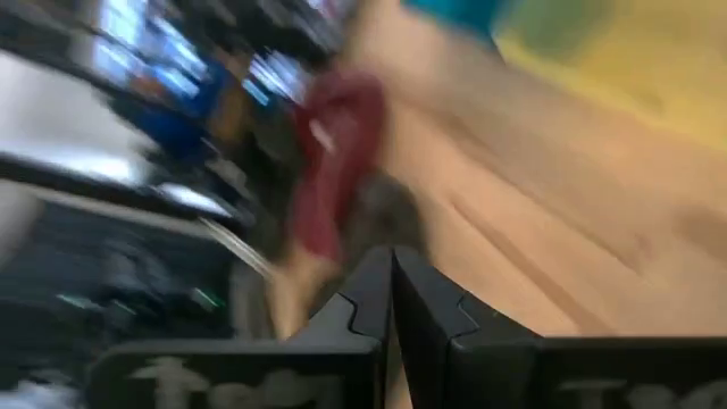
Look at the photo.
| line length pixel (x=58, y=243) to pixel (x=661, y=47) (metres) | 2.766 |
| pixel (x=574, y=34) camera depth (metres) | 0.255 |
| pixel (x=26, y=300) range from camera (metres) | 1.913 |
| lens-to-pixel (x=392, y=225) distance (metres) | 0.376 |
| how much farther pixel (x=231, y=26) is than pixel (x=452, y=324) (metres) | 0.394 |
